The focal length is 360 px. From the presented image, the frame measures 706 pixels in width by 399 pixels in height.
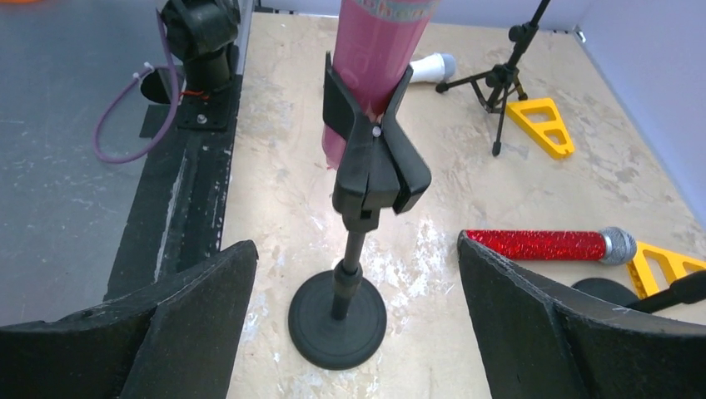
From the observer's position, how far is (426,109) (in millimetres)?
615

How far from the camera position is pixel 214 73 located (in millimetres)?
532

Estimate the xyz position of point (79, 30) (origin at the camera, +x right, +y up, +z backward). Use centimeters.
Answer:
(-47.7, 29.7, -60.7)

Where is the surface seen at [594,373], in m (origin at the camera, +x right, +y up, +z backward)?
(0.042, -0.030, -0.064)

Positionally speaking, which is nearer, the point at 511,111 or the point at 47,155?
the point at 47,155

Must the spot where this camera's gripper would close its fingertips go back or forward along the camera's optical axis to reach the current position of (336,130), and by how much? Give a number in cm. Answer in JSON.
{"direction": "forward", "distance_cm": 3.8}

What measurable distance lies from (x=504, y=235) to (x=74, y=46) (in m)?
0.728

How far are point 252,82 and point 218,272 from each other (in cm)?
56.1

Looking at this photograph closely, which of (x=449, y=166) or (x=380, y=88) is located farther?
(x=449, y=166)

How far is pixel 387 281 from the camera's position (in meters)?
0.441

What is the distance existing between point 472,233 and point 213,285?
392 mm

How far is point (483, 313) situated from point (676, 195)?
658 millimetres

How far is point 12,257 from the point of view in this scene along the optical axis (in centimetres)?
39.4

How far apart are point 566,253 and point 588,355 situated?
450 millimetres

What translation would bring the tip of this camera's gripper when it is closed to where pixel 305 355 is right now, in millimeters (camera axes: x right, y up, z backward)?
(-55, -132, -230)

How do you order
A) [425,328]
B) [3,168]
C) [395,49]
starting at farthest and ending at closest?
[3,168]
[425,328]
[395,49]

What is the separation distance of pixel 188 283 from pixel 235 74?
57.8cm

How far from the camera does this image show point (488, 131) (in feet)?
1.982

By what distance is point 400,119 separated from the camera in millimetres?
593

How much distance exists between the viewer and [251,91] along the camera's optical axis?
0.590 m

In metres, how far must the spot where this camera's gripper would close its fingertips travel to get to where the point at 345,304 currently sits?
0.221

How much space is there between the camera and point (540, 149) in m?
0.596

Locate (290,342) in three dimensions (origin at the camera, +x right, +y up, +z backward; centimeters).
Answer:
(-7.4, -15.0, -38.9)

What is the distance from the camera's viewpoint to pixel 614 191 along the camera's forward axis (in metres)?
0.566

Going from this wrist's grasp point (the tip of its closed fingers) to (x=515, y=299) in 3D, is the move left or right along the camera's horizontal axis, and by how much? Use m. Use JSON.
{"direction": "right", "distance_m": 0.043}

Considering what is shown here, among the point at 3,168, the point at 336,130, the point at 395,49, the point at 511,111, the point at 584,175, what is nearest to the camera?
the point at 395,49

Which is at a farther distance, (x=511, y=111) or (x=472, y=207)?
(x=511, y=111)
